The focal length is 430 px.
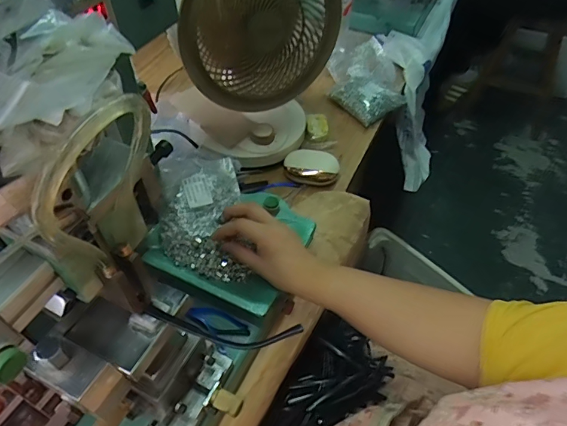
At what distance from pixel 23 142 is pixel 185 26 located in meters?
0.37

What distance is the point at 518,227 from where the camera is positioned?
5.437ft

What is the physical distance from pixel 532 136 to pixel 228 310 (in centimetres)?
204.2

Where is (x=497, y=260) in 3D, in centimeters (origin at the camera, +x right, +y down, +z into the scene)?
(77.3, 17.2, 155.2)

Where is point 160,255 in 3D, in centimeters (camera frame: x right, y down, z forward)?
(-14.7, 5.0, 51.3)

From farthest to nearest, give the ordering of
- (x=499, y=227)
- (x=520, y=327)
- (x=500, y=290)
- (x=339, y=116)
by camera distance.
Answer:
1. (x=499, y=227)
2. (x=500, y=290)
3. (x=339, y=116)
4. (x=520, y=327)

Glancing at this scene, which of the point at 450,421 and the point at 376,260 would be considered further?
the point at 376,260

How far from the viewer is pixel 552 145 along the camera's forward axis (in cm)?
202.2

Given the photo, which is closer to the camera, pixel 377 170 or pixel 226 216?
pixel 226 216

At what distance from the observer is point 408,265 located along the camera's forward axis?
1192 mm

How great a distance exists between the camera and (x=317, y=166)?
69.8 centimetres

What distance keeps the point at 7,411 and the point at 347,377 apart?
40.5cm

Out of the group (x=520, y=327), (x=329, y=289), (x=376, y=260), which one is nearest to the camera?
(x=520, y=327)

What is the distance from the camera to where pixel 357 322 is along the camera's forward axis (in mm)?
460

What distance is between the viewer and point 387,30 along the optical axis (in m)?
1.02

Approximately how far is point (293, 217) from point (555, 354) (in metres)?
0.32

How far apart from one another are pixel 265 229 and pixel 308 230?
0.320 ft

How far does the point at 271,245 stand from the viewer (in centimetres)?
45.9

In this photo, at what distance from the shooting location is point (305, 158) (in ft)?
2.31

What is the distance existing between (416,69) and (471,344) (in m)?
0.69

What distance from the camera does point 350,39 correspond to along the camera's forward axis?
1.04 meters

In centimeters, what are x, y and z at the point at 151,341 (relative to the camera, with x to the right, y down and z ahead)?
(-10.1, 9.8, 32.8)

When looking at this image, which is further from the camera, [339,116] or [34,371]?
[339,116]
